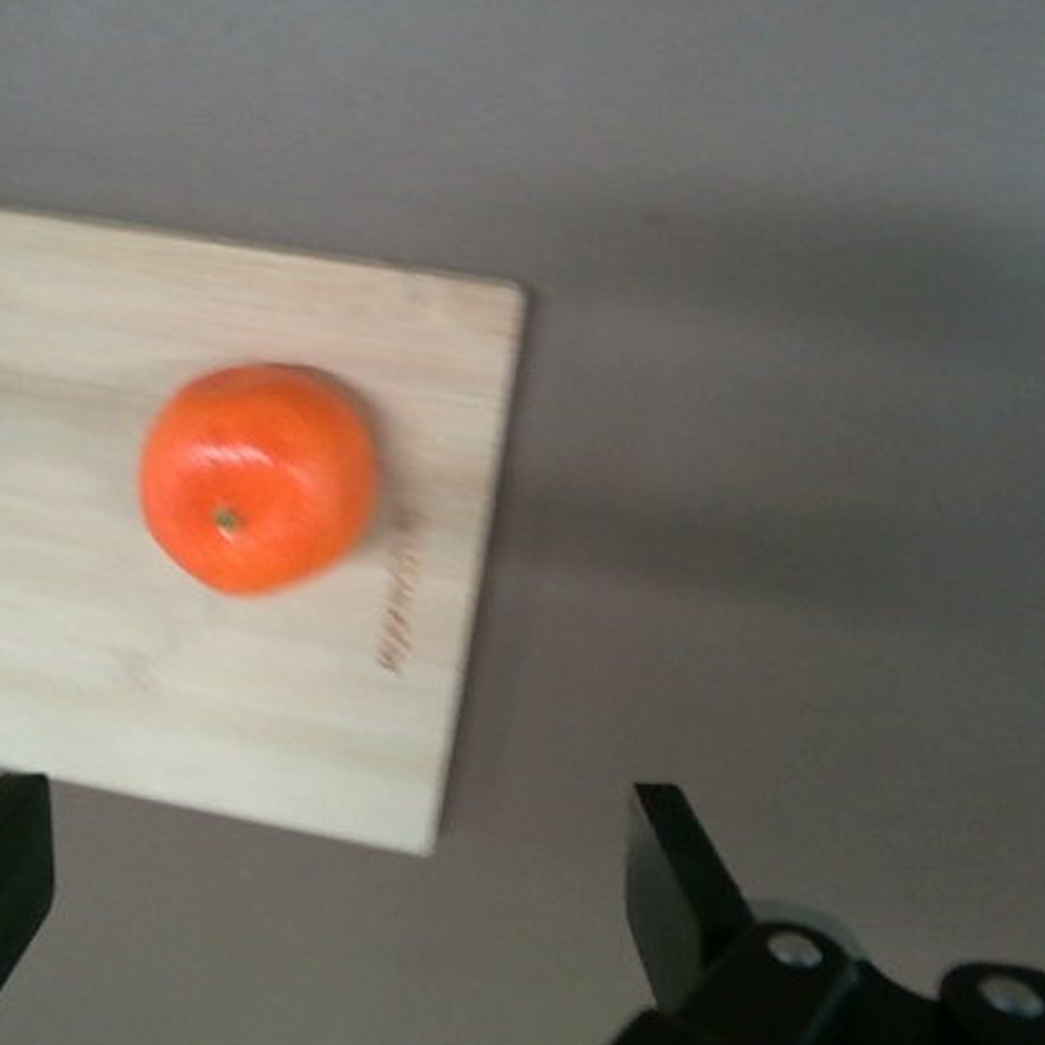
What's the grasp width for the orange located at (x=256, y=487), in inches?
2.9 in
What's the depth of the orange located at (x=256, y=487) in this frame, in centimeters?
29.7 cm
